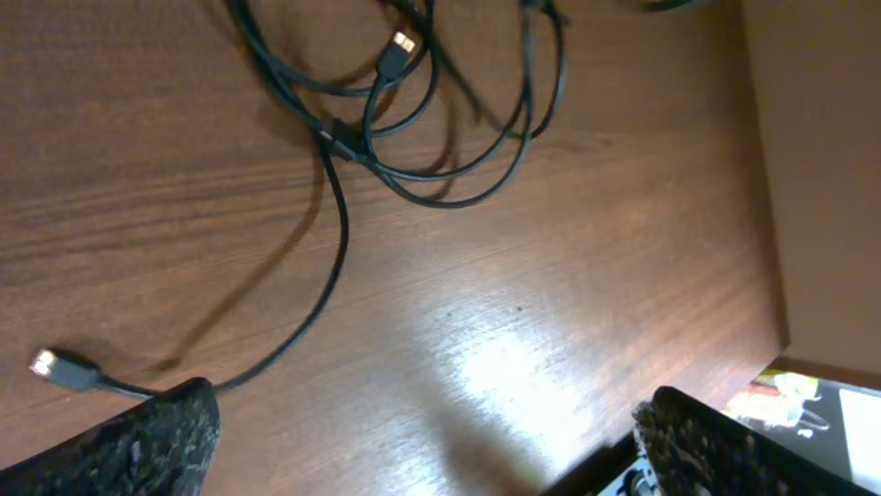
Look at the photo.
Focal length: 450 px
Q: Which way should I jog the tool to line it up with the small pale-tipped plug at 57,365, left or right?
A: Left.
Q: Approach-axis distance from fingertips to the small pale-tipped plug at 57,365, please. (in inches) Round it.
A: 4 inches.
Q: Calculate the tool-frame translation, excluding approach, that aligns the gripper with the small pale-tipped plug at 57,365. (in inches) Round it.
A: 8 inches to the left; 3 inches down.
